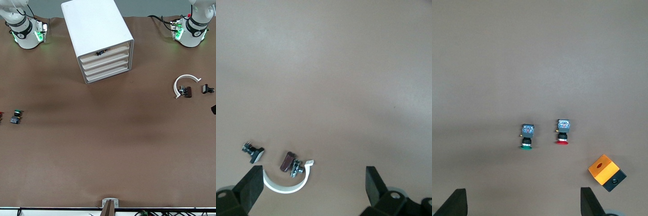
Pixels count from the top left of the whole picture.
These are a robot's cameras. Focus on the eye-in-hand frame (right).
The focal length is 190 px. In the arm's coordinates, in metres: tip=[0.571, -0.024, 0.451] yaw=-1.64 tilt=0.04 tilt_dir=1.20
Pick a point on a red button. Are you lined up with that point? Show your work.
Red button: pixel (563, 130)
Going straight down, the gripper lands at: (536, 124)
Error right in the image ≈ 0.081 m
Error up in the image ≈ -0.016 m
Image right, in the arm's axes = (cos(yaw), sin(yaw)) = (cos(-1.64), sin(-1.64)) = (-0.069, -0.998)
Image up, in the arm's axes = (-sin(yaw), cos(yaw)) = (0.998, -0.069)
Move = error right × image right + error up × image up = 0.081 × (-0.069, -0.998) + (-0.016) × (0.998, -0.069) = (-0.022, -0.080) m
Target = tip + move = (0.571, -0.024) + (-0.022, -0.080) = (0.549, -0.104) m
Length of the move = √((-0.022)² + (-0.080)²) = 0.083 m
Lined up (within 0.02 m)? 0.083 ≥ 0.02, so no
